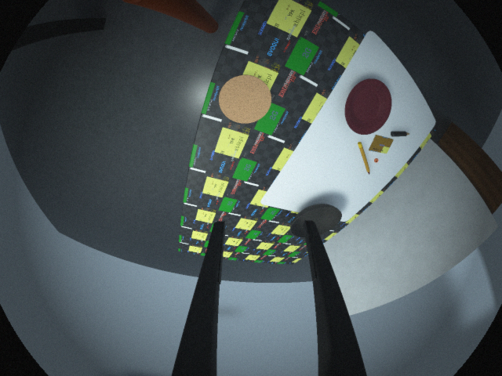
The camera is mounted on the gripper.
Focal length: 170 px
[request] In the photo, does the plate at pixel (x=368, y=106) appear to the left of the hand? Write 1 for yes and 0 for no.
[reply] 0
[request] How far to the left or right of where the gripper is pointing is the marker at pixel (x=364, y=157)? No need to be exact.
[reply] right: 31 cm
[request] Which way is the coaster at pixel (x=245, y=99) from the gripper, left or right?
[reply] left
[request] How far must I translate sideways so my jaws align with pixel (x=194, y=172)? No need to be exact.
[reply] left: 16 cm
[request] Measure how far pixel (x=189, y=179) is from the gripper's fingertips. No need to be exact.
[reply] around 39 cm
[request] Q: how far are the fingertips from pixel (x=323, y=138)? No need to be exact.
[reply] around 34 cm
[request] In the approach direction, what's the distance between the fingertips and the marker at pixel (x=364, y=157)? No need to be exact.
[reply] around 28 cm
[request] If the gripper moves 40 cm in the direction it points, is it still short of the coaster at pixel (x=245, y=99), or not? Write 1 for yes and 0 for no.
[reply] 0
